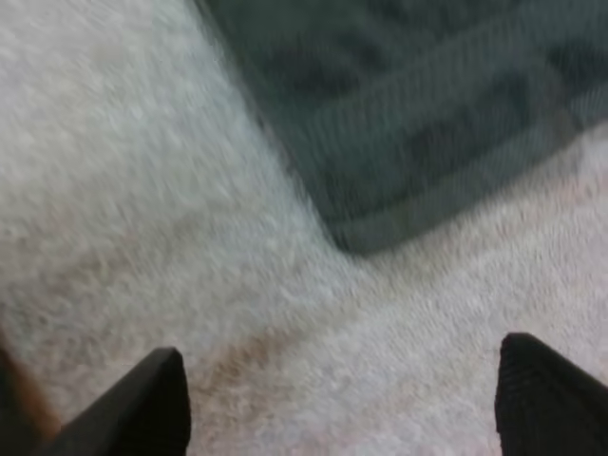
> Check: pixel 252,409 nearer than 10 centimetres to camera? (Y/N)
N
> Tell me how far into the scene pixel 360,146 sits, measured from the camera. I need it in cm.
25.3 centimetres
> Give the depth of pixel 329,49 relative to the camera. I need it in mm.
256 millimetres
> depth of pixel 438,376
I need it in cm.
25.0 centimetres
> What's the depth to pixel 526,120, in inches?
10.5 inches
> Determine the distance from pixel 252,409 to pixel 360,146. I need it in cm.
12.0 centimetres
